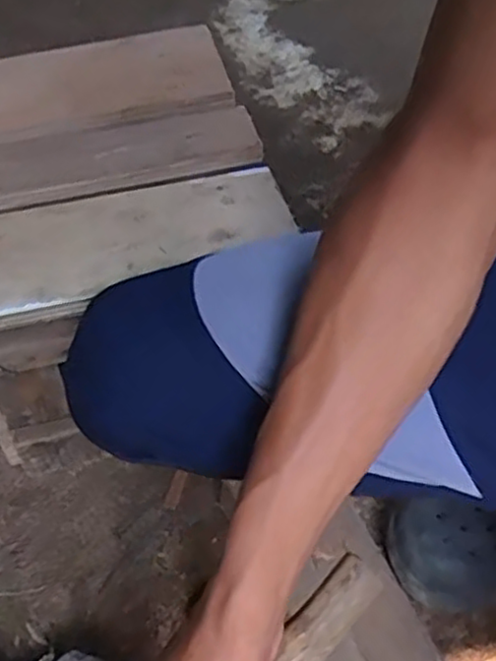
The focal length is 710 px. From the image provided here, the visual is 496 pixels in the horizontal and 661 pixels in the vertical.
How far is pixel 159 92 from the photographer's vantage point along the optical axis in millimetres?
616

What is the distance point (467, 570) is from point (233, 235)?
32.7cm

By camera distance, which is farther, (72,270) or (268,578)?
(72,270)

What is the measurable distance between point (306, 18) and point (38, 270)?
938 mm

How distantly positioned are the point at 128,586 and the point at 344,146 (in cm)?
67.0

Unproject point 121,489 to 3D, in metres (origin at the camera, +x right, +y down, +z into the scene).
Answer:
(-0.121, 0.152, 0.661)

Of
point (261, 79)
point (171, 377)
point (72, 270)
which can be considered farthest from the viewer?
point (261, 79)

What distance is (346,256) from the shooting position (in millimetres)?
341

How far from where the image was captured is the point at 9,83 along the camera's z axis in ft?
2.032

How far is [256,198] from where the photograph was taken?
54.0 cm

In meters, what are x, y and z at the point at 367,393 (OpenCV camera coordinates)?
(0.057, 0.031, 0.344)

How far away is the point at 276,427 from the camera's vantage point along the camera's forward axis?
1.131ft

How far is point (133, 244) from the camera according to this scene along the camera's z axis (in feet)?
1.661

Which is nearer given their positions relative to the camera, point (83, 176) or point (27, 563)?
point (83, 176)

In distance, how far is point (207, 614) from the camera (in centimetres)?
33.4

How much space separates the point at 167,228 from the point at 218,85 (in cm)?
17.9

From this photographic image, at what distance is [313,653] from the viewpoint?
14.46 inches

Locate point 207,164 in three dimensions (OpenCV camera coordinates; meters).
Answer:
(-0.033, -0.130, 0.564)

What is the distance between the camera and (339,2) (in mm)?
1280

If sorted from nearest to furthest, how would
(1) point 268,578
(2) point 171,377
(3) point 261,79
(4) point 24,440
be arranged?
(1) point 268,578
(2) point 171,377
(4) point 24,440
(3) point 261,79

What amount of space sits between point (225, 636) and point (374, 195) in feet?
0.715

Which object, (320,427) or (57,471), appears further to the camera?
(57,471)
